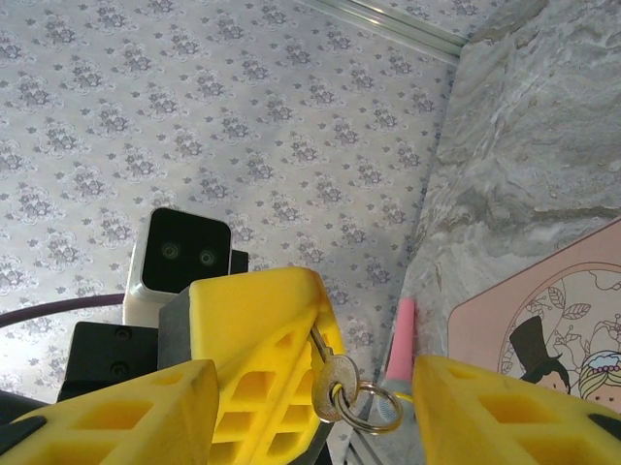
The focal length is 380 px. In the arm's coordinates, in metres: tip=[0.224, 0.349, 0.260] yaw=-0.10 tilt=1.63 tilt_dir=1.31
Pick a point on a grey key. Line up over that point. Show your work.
Grey key: at (331, 374)
Where the gripper would land: (316, 376)
Offset right in the image ≈ -0.006 m (measured parallel to the ground, though from here the point appears right of the landing spot)
Offset up in the image ≈ 0.011 m
Image right, in the arm's axes = (cos(yaw), sin(yaw)) = (cos(-0.10), sin(-0.10)) = (0.995, -0.100)
Image up, in the arm's axes = (-sin(yaw), cos(yaw)) = (0.100, 0.995)
Move = offset right × image right + offset up × image up = -0.006 × (0.995, -0.100) + 0.011 × (0.100, 0.995) = (-0.005, 0.012) m
Target = tip + move = (0.224, 0.349) + (-0.005, 0.012) = (0.219, 0.361) m
Length of the move = √((-0.005)² + 0.012²) = 0.013 m
Lined up before the move (within 0.02 m)? 0.013 < 0.02, so yes
